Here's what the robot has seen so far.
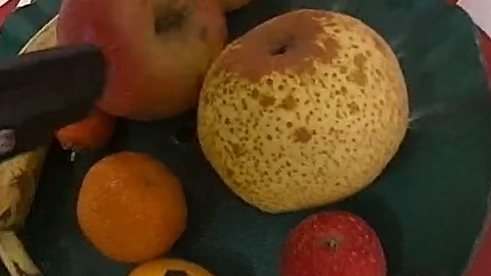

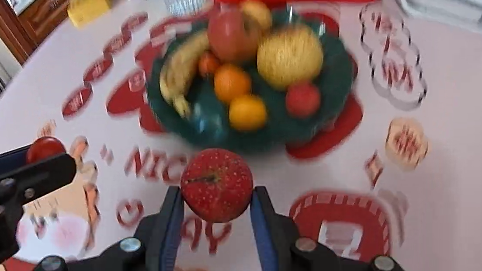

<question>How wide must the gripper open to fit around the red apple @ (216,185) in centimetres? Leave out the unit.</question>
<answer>3.3</answer>
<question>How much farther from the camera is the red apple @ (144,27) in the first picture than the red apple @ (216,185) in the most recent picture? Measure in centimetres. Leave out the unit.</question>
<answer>4.4</answer>
